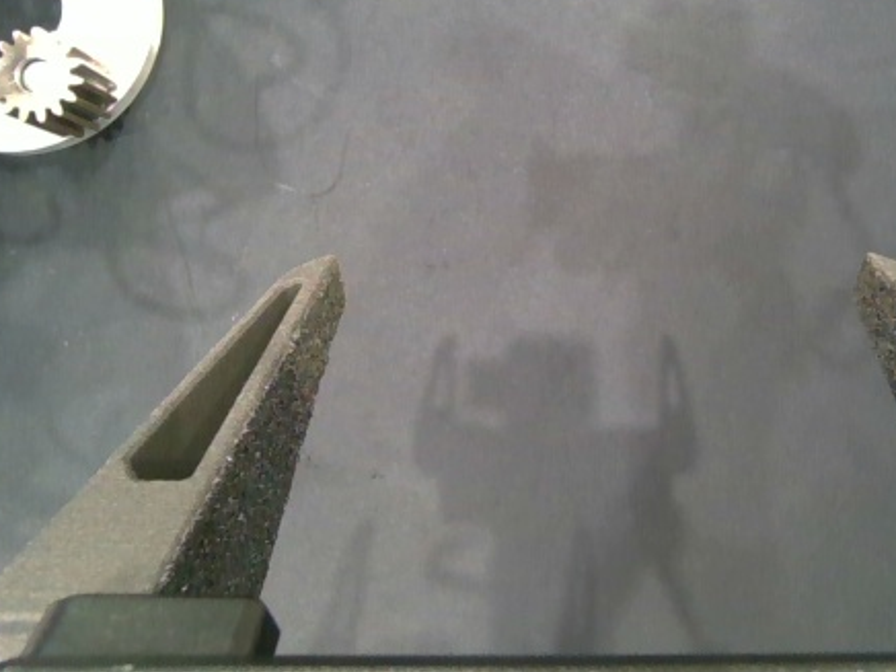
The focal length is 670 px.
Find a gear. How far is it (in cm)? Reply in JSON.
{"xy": [56, 91], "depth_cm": 29.3}
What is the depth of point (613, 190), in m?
0.328
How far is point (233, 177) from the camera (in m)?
0.328
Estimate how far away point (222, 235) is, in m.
0.327
